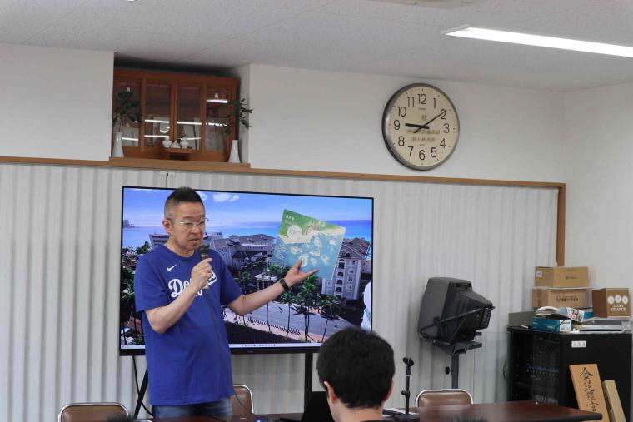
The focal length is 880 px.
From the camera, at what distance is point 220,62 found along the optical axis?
6.23 m

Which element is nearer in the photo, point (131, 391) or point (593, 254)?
point (131, 391)

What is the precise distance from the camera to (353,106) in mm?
6582

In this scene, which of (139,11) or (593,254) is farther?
(593,254)

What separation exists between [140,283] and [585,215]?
4.33 m

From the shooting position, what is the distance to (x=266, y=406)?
6293 millimetres

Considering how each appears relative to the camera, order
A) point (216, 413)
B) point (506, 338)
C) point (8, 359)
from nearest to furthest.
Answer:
point (216, 413) < point (8, 359) < point (506, 338)

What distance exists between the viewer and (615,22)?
189 inches

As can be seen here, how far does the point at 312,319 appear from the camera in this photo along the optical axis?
5953 mm

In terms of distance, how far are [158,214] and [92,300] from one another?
762 millimetres

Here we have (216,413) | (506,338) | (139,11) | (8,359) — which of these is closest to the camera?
(216,413)

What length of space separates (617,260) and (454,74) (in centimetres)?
193

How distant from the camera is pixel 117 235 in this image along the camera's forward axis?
589 cm

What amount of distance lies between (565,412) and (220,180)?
114 inches

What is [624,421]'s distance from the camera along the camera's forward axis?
641 centimetres

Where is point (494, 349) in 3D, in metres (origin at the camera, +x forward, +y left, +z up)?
(6.79, -1.37, -1.07)

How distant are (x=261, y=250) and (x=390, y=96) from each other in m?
1.68

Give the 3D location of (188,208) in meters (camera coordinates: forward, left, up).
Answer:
(4.12, 0.60, 0.01)

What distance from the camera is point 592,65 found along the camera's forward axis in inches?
239

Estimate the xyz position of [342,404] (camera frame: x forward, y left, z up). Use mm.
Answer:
(2486, -74, -548)

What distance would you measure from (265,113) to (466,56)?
4.82ft

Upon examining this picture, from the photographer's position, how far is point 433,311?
21.4 ft

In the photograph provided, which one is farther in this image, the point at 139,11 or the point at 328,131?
the point at 328,131
